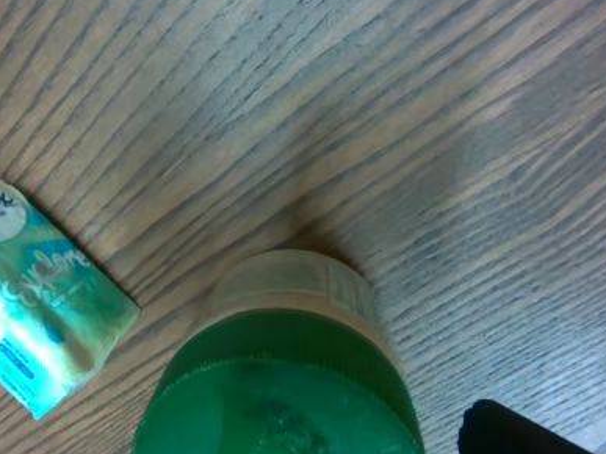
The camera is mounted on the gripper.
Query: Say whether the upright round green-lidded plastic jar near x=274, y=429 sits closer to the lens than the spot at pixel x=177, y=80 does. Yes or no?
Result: yes
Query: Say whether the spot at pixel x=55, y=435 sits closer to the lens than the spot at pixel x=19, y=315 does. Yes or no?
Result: no
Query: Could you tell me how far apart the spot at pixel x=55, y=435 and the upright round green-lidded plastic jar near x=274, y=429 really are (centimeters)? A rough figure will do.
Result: About 15cm.
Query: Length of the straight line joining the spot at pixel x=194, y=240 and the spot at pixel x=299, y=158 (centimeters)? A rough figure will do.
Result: ~5cm
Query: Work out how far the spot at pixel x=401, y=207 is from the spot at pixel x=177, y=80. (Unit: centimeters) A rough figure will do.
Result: Best guess: 9cm.
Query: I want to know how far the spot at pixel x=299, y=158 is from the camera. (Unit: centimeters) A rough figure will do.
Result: Estimated at 18cm.
